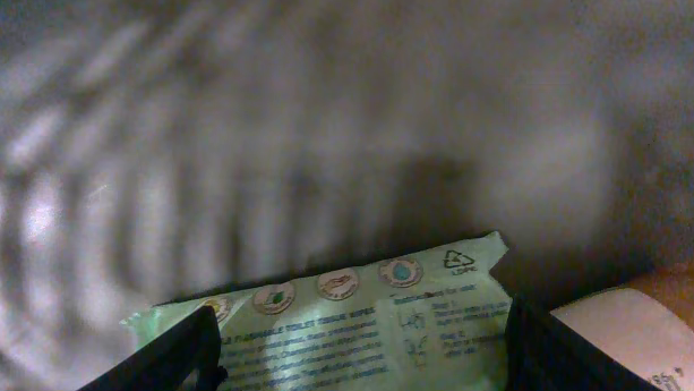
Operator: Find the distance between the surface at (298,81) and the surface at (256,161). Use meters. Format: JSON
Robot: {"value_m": 0.029}
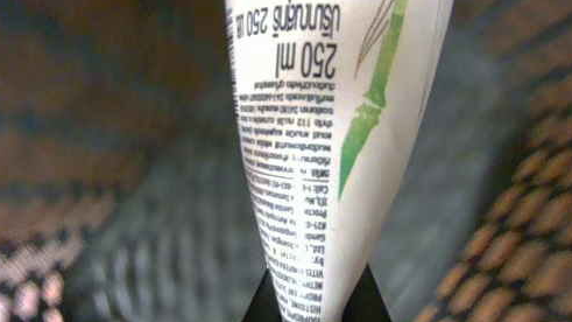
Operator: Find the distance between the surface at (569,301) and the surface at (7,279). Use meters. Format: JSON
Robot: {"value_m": 0.304}
